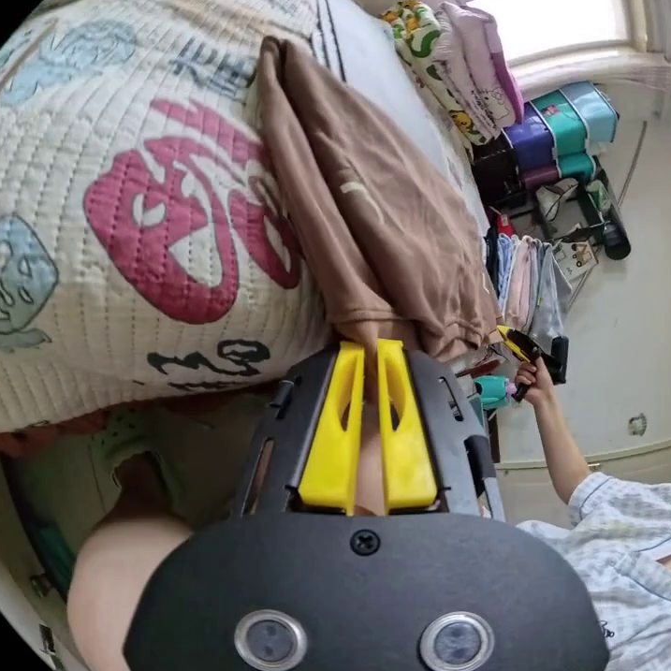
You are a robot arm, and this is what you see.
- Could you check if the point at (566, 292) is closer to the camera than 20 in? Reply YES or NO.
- NO
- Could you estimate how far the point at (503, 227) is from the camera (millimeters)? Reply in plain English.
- Seen from the camera, the point at (503, 227) lies at a depth of 2187 mm.
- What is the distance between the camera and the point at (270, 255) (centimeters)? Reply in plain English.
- Along the camera's viewing axis, the point at (270, 255) is 21.2 cm out.
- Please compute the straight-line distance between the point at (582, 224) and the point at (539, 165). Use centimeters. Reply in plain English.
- As the crow flies, the point at (582, 224) to the point at (539, 165) is 79.4 cm.
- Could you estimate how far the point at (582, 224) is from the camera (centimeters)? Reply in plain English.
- The distance from the camera to the point at (582, 224) is 182.3 cm.
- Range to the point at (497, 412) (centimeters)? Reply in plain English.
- Seen from the camera, the point at (497, 412) lies at a depth of 275.5 cm.
